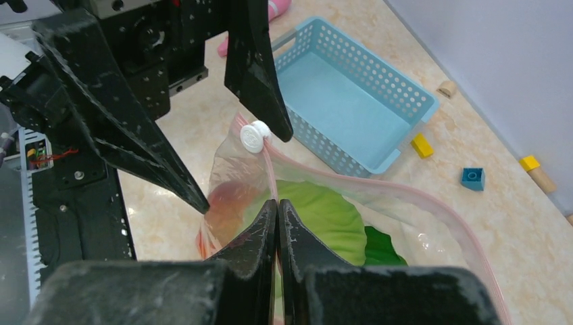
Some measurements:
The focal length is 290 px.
Input: How long would a straight line from point (34,248) to point (51,167) be?
1: 128 mm
2: 213 mm
Output: 1
Input: Need depth of point (344,84) from the camera.
1: 610 mm
2: 927 mm
Output: 1
Input: please estimate depth for point (451,212)
1: 800 mm
2: 312 mm
3: 500 mm
4: 195 mm
Output: 3
